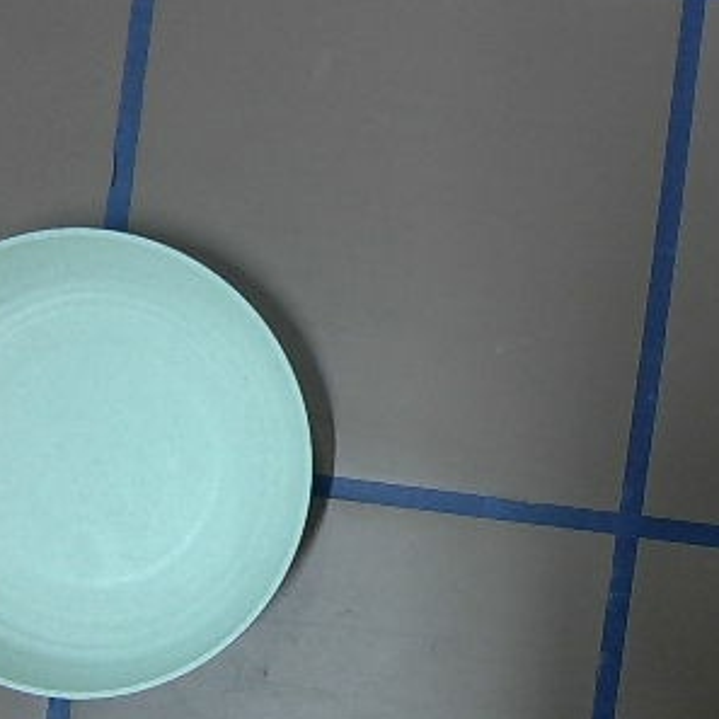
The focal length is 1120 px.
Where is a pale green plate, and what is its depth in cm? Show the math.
Position in the image: (81, 429)
Edge pixels: (78, 231), (78, 696)
Span in pixels = 696 − 231 = 465 px
Physical span ≈ 20.0 cm
Depth = focal length × physical span / span in pixels = 1120 × 20.0 / 465 = 48.2 cm
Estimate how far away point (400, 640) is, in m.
0.503
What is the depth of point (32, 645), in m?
0.496
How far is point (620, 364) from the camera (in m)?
0.499
